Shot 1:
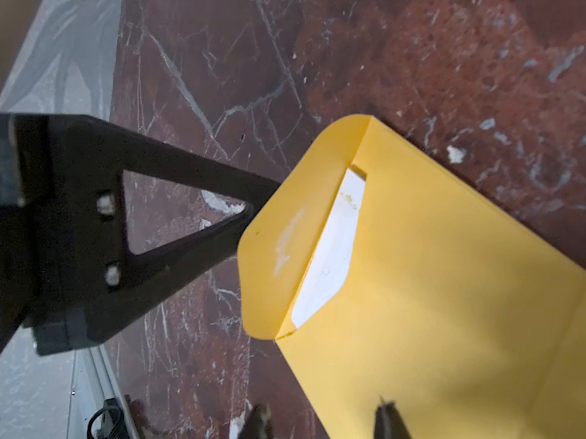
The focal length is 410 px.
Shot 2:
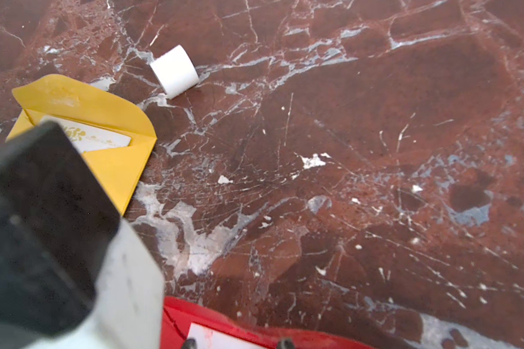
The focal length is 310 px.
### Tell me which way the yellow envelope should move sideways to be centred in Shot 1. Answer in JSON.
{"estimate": "left"}

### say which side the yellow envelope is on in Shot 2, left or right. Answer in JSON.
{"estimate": "left"}

